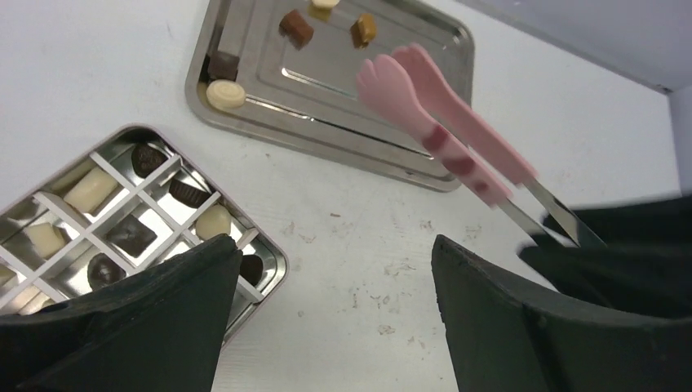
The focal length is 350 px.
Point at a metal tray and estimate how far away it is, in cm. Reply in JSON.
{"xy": [301, 112], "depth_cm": 39.9}
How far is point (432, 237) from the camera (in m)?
0.438
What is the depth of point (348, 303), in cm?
38.2
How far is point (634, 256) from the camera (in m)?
0.176
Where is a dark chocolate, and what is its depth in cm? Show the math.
Position in the image: (104, 271)
Endpoints: (87, 278), (115, 263)
Size in pixels = √((115 - 87)² + (278 - 263)²) = 32 px
Real size ≈ 2.6 cm
Distance = focal length · real size / size in pixels = 350 · 2.6 / 32 = 28.4 cm
